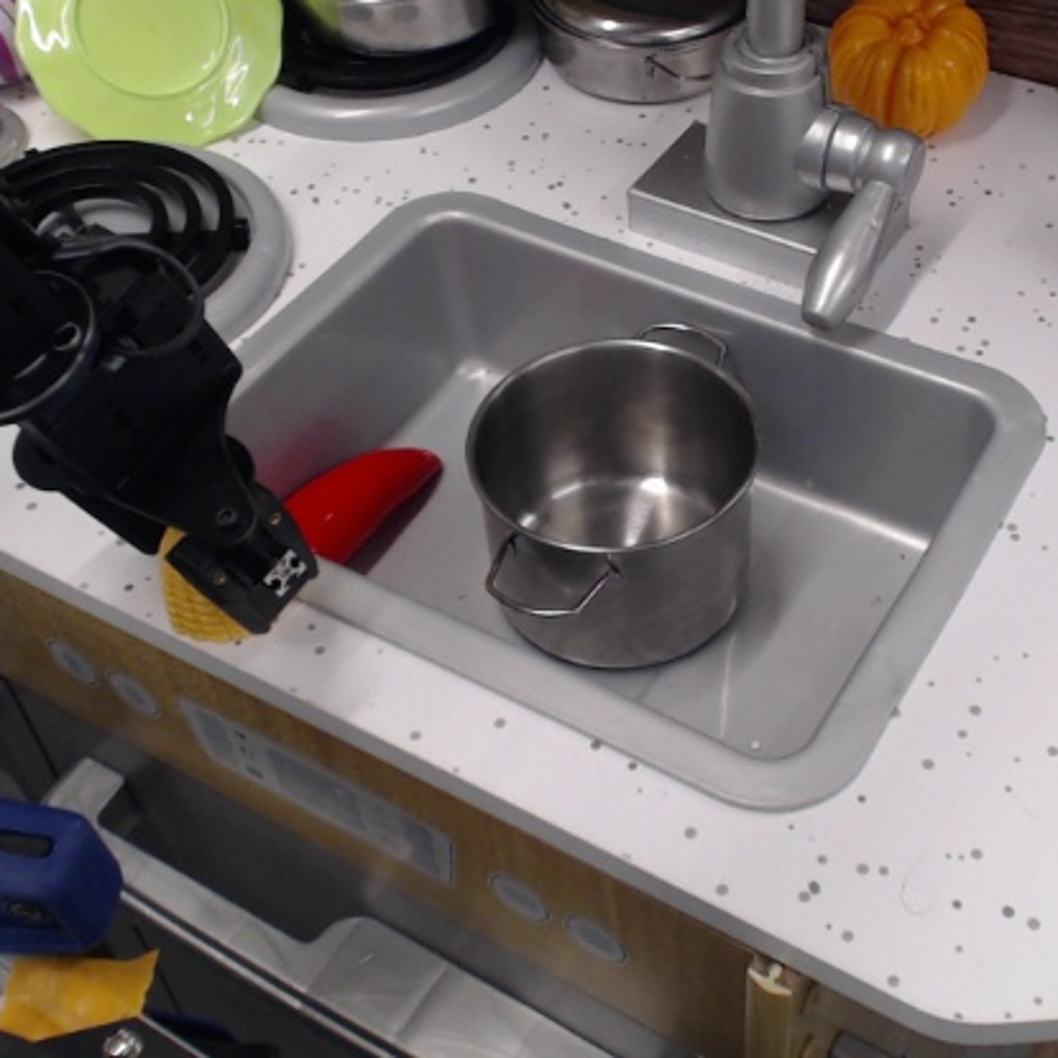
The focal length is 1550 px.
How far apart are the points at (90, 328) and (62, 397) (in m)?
0.02
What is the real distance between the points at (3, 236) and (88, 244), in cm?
2.9
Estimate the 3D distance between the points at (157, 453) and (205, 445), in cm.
1.3
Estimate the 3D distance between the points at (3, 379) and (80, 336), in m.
0.02
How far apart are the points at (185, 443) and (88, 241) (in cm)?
5.4
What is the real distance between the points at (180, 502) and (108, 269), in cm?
5.8
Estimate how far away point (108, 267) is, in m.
0.36
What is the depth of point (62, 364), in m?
0.35
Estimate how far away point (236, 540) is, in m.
0.37
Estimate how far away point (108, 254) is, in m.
0.36
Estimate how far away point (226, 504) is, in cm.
37.3
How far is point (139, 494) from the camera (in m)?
0.38
